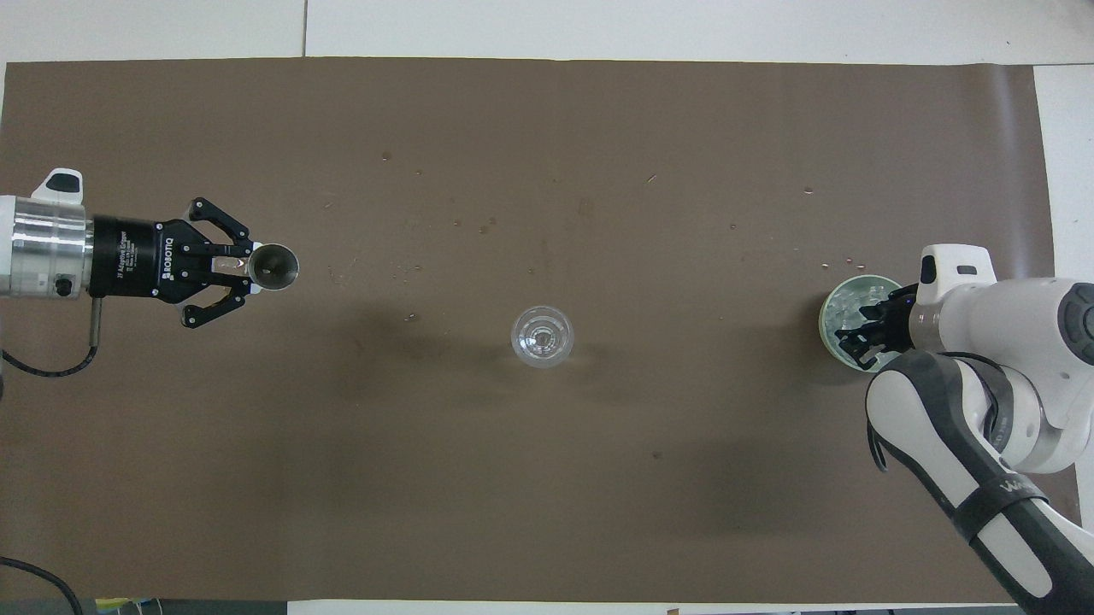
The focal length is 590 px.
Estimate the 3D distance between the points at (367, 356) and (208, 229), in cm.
30.9
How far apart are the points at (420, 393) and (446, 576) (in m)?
0.26
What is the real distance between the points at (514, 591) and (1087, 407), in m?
0.67
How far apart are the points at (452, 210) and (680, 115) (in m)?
0.38
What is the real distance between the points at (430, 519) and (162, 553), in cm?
37.2
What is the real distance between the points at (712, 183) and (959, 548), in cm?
61.9
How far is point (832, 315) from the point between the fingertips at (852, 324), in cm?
2.9
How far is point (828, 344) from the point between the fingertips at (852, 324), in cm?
4.3
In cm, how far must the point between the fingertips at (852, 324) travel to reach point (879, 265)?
11.4
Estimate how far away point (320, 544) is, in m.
0.82
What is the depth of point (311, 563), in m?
0.81
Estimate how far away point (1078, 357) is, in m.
0.47
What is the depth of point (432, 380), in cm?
84.7
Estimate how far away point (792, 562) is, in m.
0.81
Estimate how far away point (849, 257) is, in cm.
86.6
